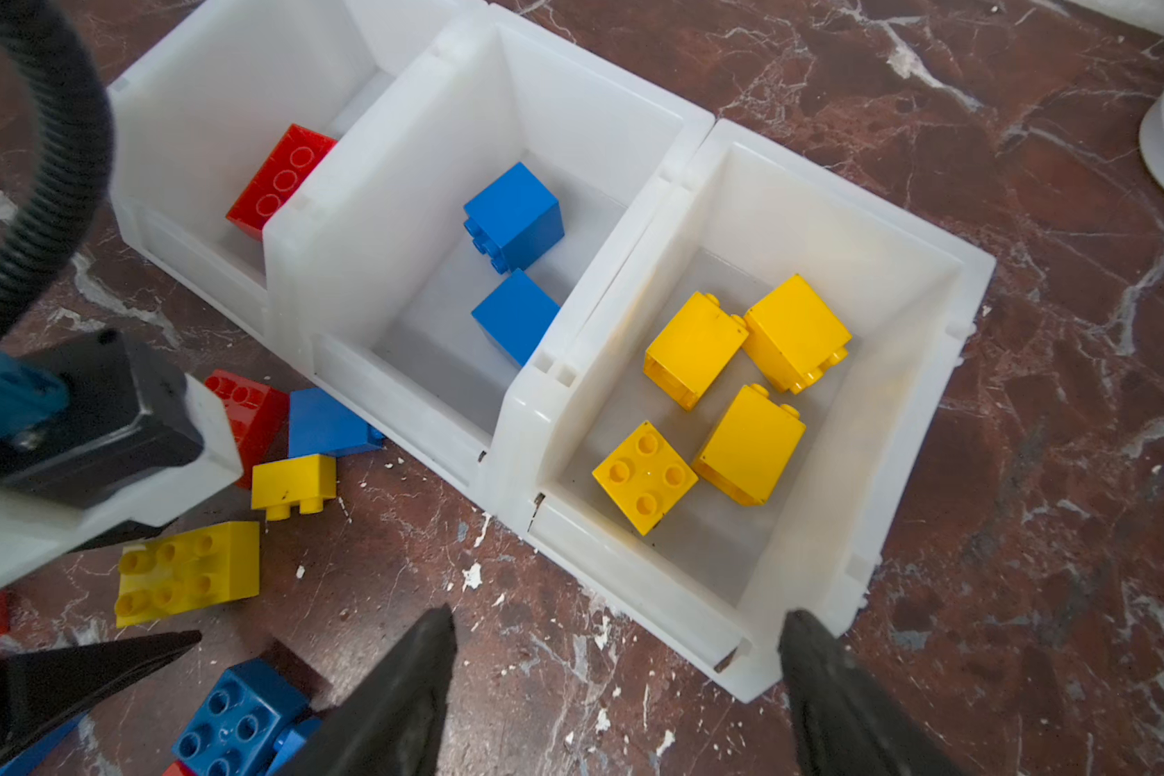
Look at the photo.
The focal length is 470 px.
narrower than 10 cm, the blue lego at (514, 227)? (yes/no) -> yes
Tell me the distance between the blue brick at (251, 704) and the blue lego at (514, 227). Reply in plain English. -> About 22.5 cm apart.
